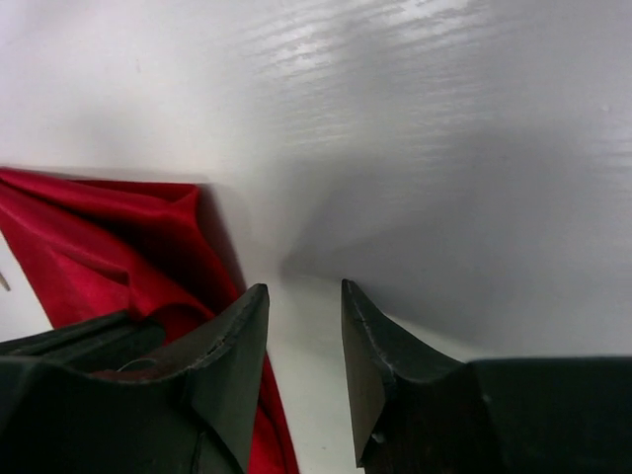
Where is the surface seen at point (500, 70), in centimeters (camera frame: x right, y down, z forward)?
(4.3, -4.0, 9.1)

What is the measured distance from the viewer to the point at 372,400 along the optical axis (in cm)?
6.5

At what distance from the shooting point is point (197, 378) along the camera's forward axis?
63mm

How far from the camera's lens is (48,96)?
7.81 inches

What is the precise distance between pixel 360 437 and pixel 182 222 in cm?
11.7

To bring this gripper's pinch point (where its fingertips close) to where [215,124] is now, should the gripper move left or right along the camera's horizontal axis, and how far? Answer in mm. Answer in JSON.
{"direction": "left", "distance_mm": 33}

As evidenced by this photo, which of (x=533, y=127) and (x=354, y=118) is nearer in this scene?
(x=533, y=127)

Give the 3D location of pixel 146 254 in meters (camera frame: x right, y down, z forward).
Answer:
(-0.081, 0.007, 0.184)

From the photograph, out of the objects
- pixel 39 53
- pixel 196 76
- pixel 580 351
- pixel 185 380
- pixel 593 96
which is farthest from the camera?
pixel 39 53

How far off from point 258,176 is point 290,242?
0.03 metres

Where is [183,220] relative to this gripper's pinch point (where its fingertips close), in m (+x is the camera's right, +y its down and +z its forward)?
(-0.052, -0.027, 0.017)

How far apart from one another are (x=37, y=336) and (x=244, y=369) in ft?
0.28

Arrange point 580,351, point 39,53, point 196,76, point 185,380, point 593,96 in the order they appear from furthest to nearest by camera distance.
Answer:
1. point 39,53
2. point 196,76
3. point 580,351
4. point 593,96
5. point 185,380

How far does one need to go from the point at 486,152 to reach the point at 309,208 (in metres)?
0.06

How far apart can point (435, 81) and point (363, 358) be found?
71 millimetres

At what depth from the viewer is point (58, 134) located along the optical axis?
0.21 metres

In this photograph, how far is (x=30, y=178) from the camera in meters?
0.22

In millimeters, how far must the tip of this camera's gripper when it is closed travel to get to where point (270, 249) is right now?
26

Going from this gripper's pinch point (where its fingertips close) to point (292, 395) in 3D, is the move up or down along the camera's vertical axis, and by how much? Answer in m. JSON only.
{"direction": "down", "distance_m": 0.065}

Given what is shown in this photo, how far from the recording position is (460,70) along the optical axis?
0.10m

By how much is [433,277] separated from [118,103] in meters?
0.15

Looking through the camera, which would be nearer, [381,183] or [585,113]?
[585,113]

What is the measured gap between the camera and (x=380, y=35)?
10.1 cm

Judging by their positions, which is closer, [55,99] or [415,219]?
[415,219]

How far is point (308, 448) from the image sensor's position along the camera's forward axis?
0.762ft

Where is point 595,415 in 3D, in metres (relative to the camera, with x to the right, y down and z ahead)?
(0.022, 0.014, 0.031)

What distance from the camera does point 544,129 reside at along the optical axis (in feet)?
0.30
